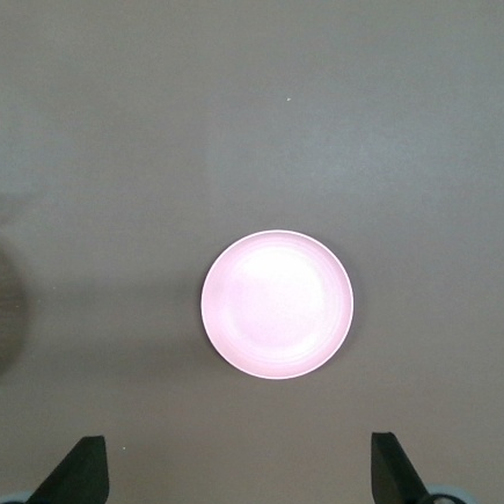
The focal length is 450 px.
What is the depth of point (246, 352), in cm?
60.2
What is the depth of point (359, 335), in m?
0.61
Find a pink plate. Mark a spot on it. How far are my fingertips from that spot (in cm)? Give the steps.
Where the fingertips would meet: pixel (239, 443), depth ≈ 16.4 cm
Pink plate: pixel (278, 300), depth ≈ 59.7 cm
Forward = object depth − fingertip depth = 59.7 − 16.4 = 43.3 cm
Right of the fingertips ≈ 2.3 cm
Down from the fingertips ≈ -3.2 cm
Total distance = √(forward² + right² + down²) = √(43.3² + 2.3² + (-3.2)²) = 43.5 cm
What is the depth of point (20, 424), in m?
0.63
